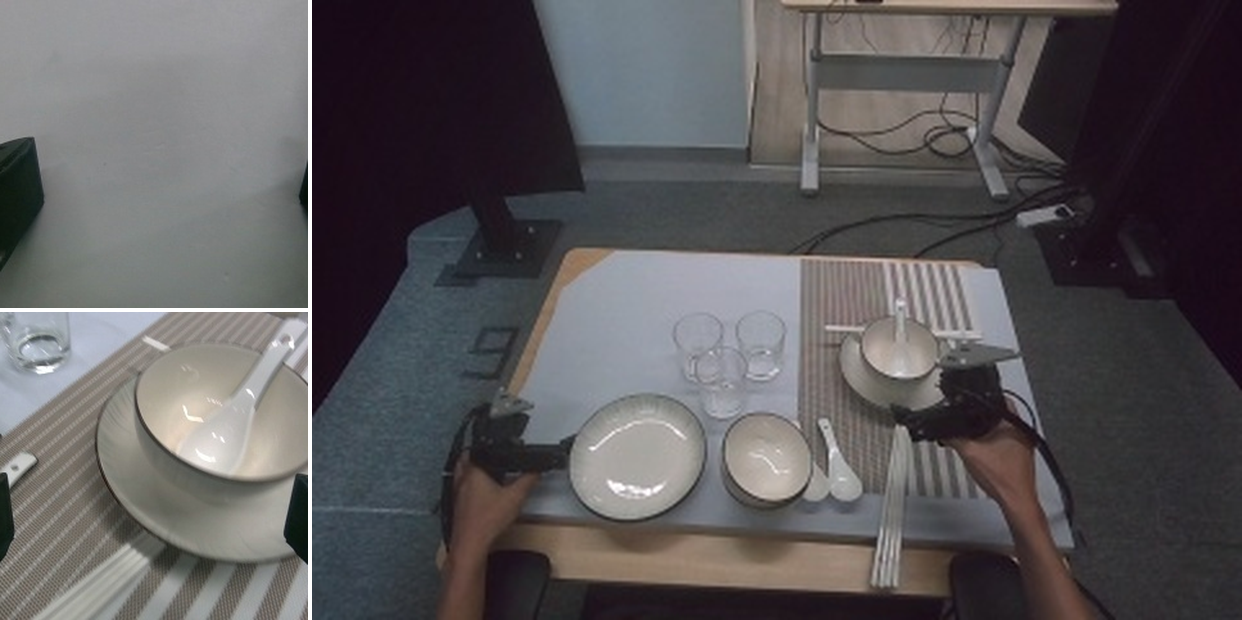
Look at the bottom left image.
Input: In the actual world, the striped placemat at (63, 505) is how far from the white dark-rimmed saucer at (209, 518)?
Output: 10.7 cm
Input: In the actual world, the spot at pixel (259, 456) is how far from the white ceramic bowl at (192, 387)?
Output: 7.2 cm
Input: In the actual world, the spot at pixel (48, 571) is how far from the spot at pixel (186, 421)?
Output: 14.9 cm
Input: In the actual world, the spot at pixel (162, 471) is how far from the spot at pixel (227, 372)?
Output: 10.0 cm
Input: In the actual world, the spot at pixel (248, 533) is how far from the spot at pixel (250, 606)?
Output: 4.6 cm
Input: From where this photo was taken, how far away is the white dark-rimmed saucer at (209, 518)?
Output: 20.4 cm
